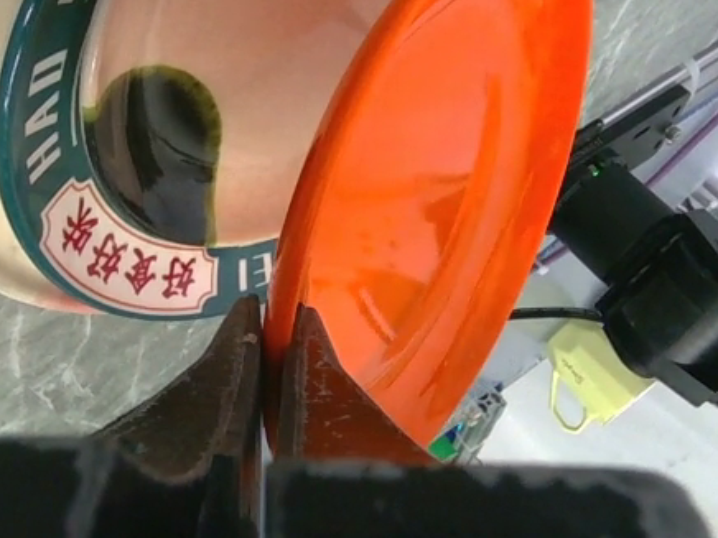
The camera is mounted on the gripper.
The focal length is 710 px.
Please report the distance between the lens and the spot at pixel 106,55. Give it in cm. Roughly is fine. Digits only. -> 16
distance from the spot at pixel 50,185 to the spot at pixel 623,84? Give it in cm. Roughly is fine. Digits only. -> 36
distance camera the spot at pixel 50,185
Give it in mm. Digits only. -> 172
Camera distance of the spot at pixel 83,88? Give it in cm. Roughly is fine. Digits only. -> 16
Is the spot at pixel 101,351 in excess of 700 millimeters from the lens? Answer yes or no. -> no
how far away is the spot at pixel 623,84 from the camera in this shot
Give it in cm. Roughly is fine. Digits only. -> 43
